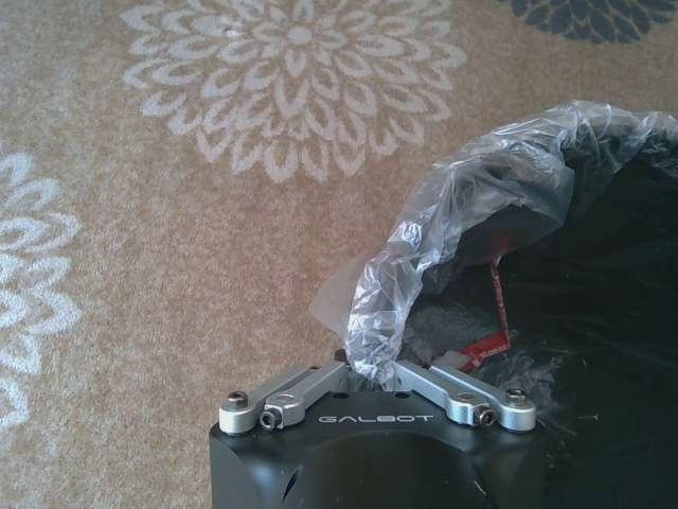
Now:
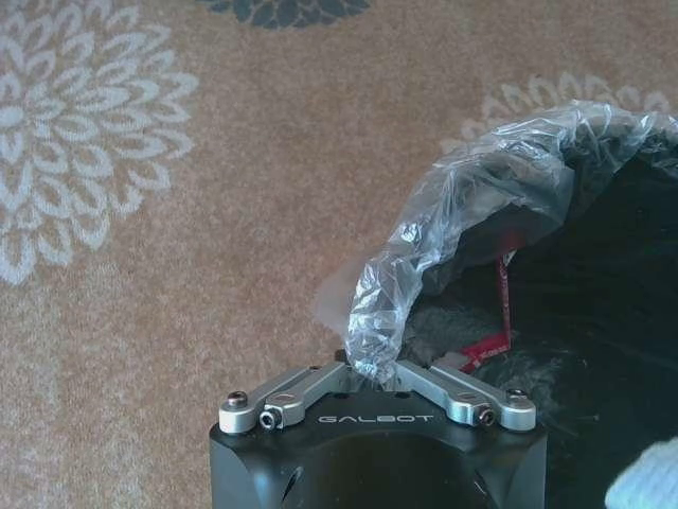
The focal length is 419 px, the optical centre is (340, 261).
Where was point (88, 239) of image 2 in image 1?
[343, 165]
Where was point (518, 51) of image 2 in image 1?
out of view
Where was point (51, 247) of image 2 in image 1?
[311, 161]
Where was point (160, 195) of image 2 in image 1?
[413, 149]
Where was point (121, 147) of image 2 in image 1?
[387, 95]
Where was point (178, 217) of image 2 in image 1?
[424, 175]
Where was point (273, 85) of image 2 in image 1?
[533, 85]
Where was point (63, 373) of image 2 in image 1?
[299, 274]
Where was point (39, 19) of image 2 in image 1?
out of view
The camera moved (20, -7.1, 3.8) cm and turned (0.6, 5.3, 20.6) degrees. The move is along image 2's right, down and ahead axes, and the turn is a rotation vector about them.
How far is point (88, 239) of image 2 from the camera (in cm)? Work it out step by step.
Match in image 1: (343, 165)
Lens distortion: small
Without the rotation = (343, 165) rotated by (-0.6, -5.3, -20.6) degrees = (272, 181)
Shift in x = 272 - 88 = 184 px
Pixels from centre = 272 - 340 = -68 px
Depth = (focal length × move right - pixels from centre × move ahead) / shift = (419 × 20 - (-68) × 3.8) / 184 = (8380 - (-258.4)) / 184 = 8638.4 / 184 = 46.9 cm
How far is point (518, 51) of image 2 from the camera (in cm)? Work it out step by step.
Match in image 1: out of view, so can't triangulate
Estimated depth ≈ 59.8 cm
